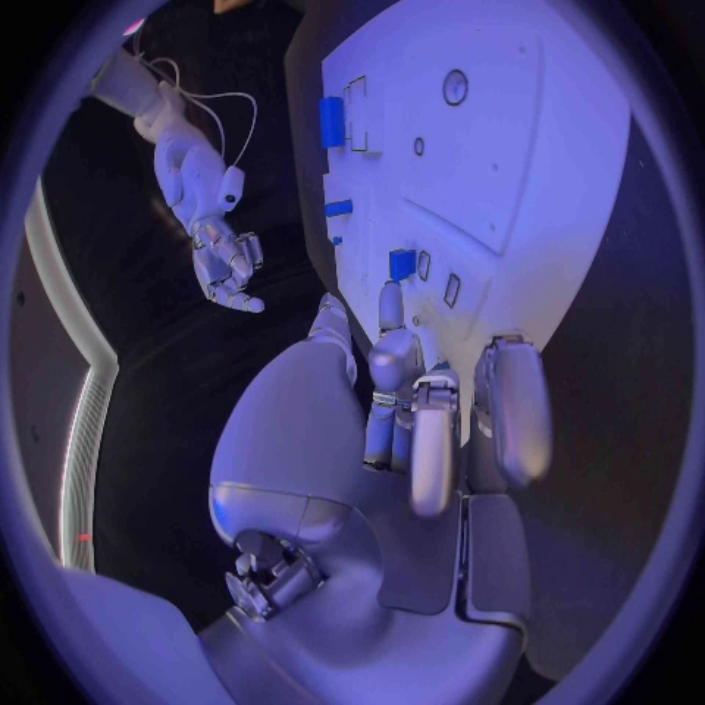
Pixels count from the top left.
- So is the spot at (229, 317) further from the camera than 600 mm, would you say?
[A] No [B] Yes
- B
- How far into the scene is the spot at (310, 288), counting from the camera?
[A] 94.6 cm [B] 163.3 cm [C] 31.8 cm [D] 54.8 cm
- A
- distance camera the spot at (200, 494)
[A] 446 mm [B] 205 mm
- A
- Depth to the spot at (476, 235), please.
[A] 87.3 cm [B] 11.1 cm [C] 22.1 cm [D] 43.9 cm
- B
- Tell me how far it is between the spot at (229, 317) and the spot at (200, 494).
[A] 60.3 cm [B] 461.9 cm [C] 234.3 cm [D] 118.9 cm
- A
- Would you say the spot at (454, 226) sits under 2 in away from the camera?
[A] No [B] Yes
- A
